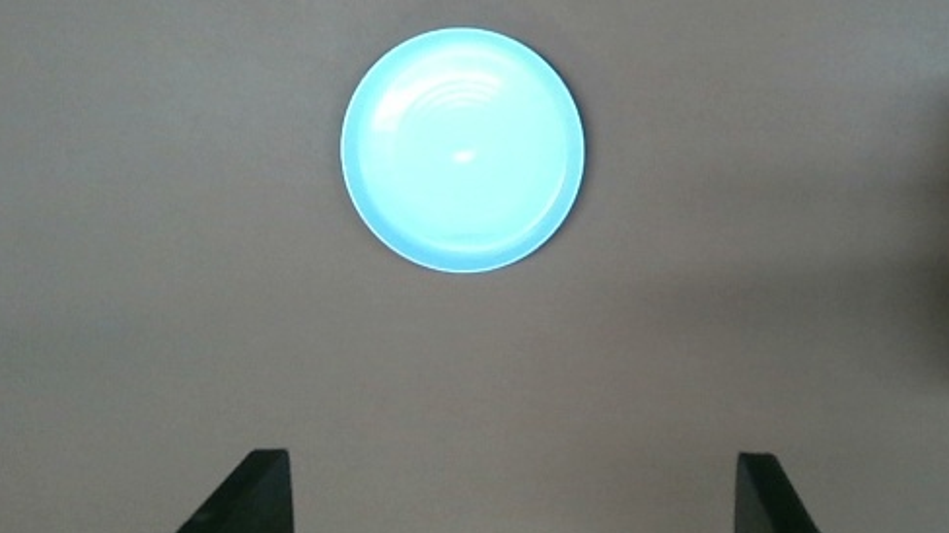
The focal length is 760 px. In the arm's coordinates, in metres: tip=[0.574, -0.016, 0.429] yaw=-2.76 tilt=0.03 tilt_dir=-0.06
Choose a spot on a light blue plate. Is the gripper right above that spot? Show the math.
Light blue plate: at (461, 129)
Spot straight below the gripper: (561, 247)
Gap right in the image ~ -0.074 m
Gap up in the image ~ 0.094 m
Image right, in the arm's axes = (cos(yaw), sin(yaw)) = (cos(-2.76), sin(-2.76)) = (-0.928, -0.372)
Image up, in the arm's axes = (-sin(yaw), cos(yaw)) = (0.372, -0.928)
Move = gap right * image right + gap up * image up = -0.074 * (-0.928, -0.372) + 0.094 * (0.372, -0.928) = (0.104, -0.060) m
Goal = tip + move = (0.574, -0.016) + (0.104, -0.060) = (0.678, -0.076) m
Distance to move = sqrt(0.104**2 + (-0.060)**2) = 0.120 m
Lined up (within 0.02 m)? 0.120 >= 0.02, so no
